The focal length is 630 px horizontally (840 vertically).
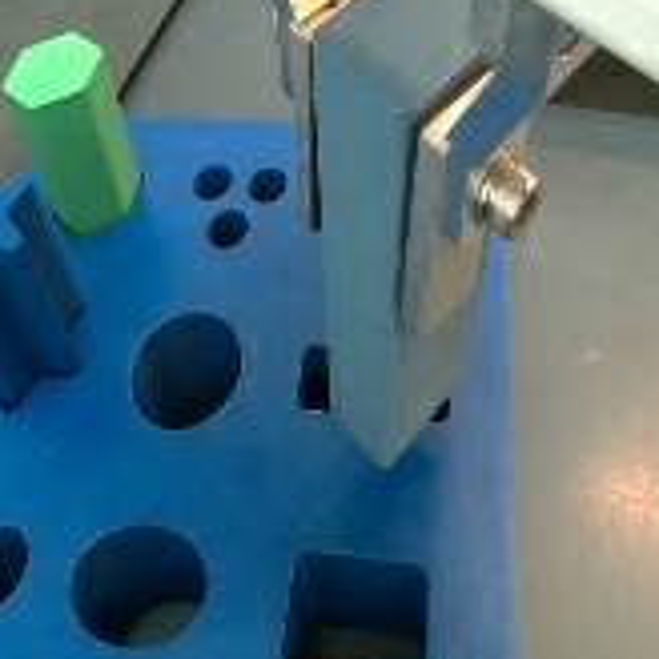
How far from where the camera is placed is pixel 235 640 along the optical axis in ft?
0.62

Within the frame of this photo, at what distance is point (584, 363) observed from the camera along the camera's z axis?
11.47 inches

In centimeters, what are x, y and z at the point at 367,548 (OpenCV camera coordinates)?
(1.2, 5.3, 20.2)

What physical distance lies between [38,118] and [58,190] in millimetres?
28

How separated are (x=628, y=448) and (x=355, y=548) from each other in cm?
13.9

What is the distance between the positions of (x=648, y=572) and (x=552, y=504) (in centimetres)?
4.1

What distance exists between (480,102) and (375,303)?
0.05m

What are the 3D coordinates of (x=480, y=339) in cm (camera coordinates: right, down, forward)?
(5.8, 0.3, 24.0)

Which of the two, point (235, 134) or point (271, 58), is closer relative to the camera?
point (235, 134)

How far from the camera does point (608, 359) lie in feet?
0.96

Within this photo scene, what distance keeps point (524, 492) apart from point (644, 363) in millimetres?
81

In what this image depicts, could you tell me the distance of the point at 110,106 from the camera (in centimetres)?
27.3

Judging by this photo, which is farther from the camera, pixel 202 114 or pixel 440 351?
pixel 202 114

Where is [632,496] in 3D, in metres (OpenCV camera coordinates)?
(0.126, 0.052, 0.256)

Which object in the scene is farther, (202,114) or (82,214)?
(202,114)

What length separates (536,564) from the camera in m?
0.24

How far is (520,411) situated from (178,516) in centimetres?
15.5

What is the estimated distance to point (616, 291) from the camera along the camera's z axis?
12.27 inches

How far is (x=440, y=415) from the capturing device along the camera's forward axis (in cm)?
24.5

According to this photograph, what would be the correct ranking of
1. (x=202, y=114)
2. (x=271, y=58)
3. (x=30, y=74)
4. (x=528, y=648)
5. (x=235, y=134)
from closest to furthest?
(x=528, y=648)
(x=30, y=74)
(x=235, y=134)
(x=202, y=114)
(x=271, y=58)

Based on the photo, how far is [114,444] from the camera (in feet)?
0.75

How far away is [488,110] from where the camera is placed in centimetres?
12.0

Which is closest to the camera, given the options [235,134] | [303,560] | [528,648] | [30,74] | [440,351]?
[440,351]
